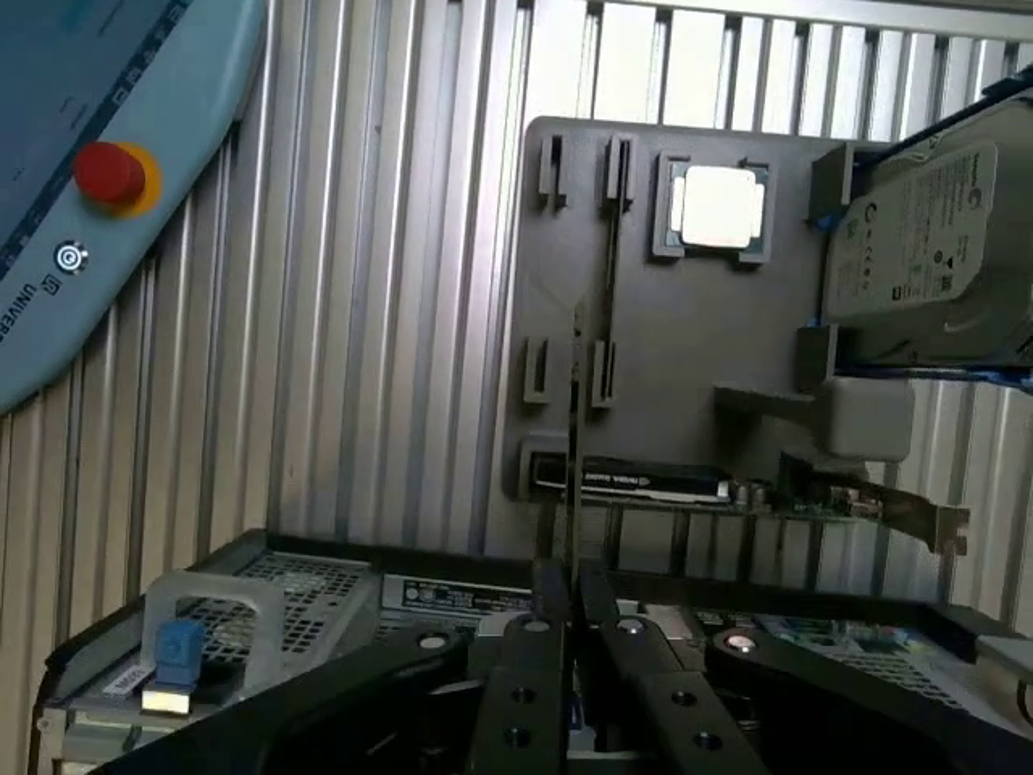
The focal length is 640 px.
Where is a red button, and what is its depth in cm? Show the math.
Pixel: (108, 173)
Opposite edges: (108, 142), (108, 204)
Span in the image = 204 - 142 = 62 px
Actual span ≈ 2.9 cm
Depth = focal length * actual span / span in the image = 640 * 2.9 / 62 = 29.9 cm
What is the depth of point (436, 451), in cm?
36.4
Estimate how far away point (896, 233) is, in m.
0.287
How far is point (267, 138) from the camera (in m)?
0.359
